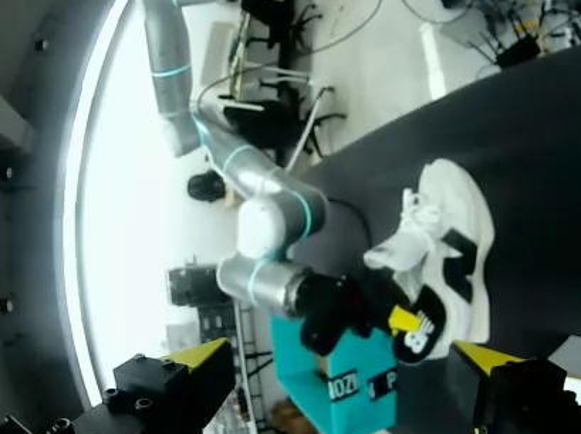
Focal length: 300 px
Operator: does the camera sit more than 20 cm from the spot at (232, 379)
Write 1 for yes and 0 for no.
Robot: 0
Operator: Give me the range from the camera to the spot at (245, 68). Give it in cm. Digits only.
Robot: 301.7
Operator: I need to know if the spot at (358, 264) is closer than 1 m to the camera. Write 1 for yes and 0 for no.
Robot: 1
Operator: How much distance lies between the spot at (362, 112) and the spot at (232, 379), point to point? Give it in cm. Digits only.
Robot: 215.0
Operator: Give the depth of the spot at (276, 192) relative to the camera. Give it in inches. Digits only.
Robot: 19.5
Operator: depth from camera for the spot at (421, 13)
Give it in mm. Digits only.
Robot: 1405
